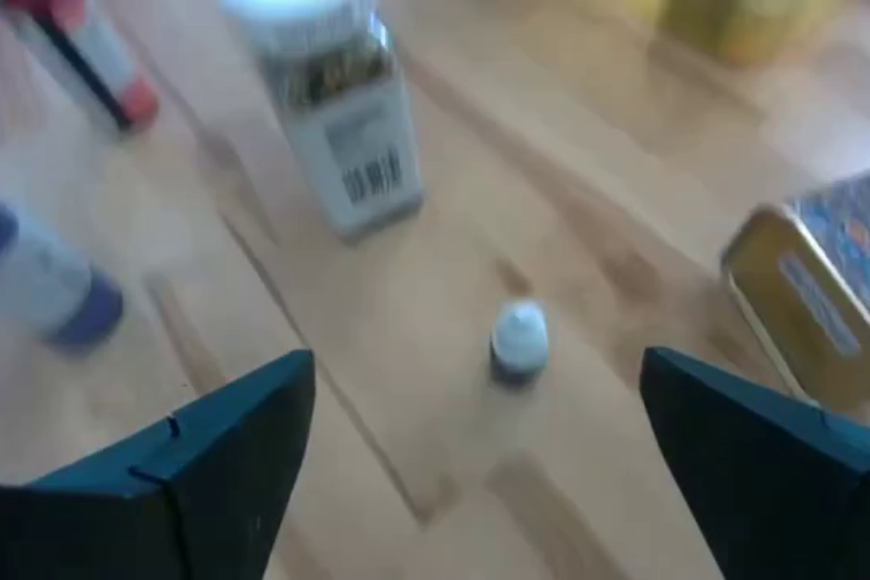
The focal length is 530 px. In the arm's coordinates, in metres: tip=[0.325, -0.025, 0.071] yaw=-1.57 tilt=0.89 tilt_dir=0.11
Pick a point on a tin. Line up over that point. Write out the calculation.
Tin: at (864, 290)
Going straight down, the gripper lands at: (504, 461)
Error right in the image ≈ 0.109 m
Error up in the image ≈ 0.038 m
Image right, in the arm's axes = (cos(yaw), sin(yaw)) = (cos(-1.57), sin(-1.57)) = (0.001, -1.000)
Image up, in the arm's axes = (-sin(yaw), cos(yaw)) = (1.000, 0.001)
Move = error right · image right + error up · image up = 0.109 · (0.001, -1.000) + 0.038 · (1.000, 0.001) = (0.038, -0.109) m
New position = tip + move = (0.325, -0.025) + (0.038, -0.109) = (0.363, -0.134) m
Length of the move = √(0.038² + (-0.109)²) = 0.115 m
Already lined up (within 0.02 m)? 0.115 ≥ 0.02, so no
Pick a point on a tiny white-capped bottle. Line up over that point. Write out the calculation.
Tiny white-capped bottle: at (517, 342)
Going straight down, the gripper lands at: (504, 461)
Error right in the image ≈ 0.007 m
Error up in the image ≈ 0.032 m
Image right, in the arm's axes = (cos(yaw), sin(yaw)) = (cos(-1.57), sin(-1.57)) = (0.001, -1.000)
Image up, in the arm's axes = (-sin(yaw), cos(yaw)) = (1.000, 0.001)
Move = error right · image right + error up · image up = 0.007 · (0.001, -1.000) + 0.032 · (1.000, 0.001) = (0.032, -0.007) m
New position = tip + move = (0.325, -0.025) + (0.032, -0.007) = (0.357, -0.032) m
Length of the move = √(0.032² + (-0.007)²) = 0.033 m
Already lined up (within 0.02 m)? 0.033 ≥ 0.02, so no
